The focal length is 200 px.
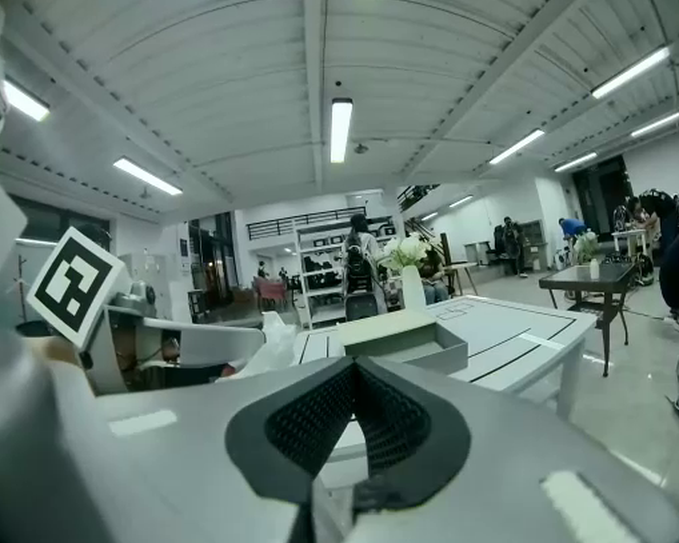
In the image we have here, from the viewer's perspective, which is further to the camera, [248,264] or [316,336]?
[248,264]

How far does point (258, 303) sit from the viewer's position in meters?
4.538

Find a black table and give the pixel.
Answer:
[599,279]

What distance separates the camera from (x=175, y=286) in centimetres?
385.2

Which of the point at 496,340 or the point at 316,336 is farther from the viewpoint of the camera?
the point at 316,336

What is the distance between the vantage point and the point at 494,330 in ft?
1.443

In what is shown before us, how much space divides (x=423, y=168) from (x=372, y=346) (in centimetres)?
419.9

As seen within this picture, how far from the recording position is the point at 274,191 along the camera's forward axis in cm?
374.7

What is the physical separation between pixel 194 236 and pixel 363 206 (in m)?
4.331

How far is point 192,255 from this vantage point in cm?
457.0

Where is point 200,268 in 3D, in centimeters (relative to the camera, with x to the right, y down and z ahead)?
(-352.3, -3.0, 462.3)

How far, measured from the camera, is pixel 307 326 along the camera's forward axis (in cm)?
359.1

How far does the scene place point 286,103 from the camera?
1.692m

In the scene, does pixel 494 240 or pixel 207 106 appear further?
pixel 494 240

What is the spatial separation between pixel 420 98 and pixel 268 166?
94.26 inches

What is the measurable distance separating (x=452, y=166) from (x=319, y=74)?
3.435 m

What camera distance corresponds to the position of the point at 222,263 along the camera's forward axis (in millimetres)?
4709

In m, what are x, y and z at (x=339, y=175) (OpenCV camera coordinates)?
(-0.018, -1.875, 3.680)

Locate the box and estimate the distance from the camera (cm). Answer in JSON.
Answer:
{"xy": [414, 346], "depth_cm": 46.1}
